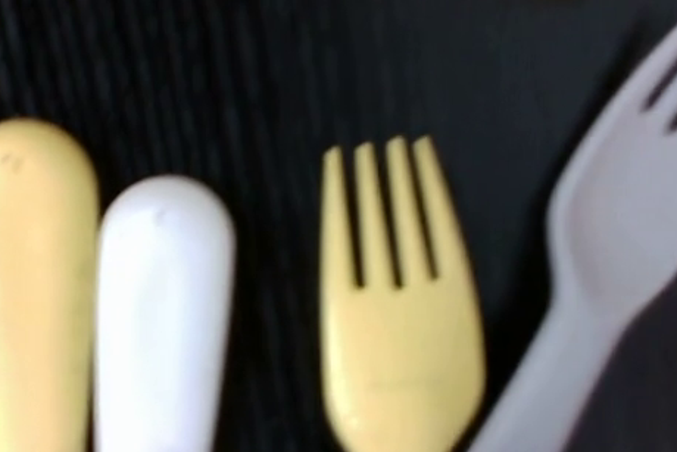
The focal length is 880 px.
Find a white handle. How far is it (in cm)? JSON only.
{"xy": [167, 240], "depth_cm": 13.8}
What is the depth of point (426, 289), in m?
0.148
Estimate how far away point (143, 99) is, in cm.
14.2
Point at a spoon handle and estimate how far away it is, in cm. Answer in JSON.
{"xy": [22, 177], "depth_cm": 13.5}
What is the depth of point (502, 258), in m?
0.153
